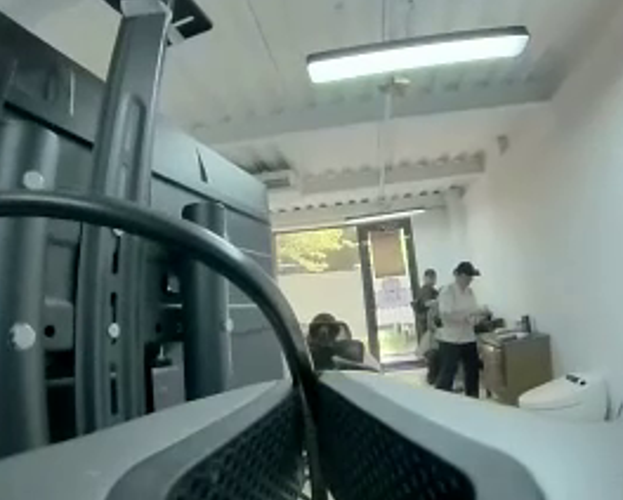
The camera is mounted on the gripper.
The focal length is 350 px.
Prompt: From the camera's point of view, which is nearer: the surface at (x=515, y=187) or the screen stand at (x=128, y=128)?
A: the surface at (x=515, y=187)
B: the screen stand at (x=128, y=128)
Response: B: the screen stand at (x=128, y=128)

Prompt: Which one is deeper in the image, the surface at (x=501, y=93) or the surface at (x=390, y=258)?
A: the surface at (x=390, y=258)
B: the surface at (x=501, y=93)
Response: A: the surface at (x=390, y=258)

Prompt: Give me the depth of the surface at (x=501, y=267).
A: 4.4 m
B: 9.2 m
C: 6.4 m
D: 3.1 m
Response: A: 4.4 m

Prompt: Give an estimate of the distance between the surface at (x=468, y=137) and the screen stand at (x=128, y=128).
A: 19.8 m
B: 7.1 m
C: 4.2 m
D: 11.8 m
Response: C: 4.2 m

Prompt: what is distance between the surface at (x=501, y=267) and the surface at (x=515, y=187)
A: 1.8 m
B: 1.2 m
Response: B: 1.2 m

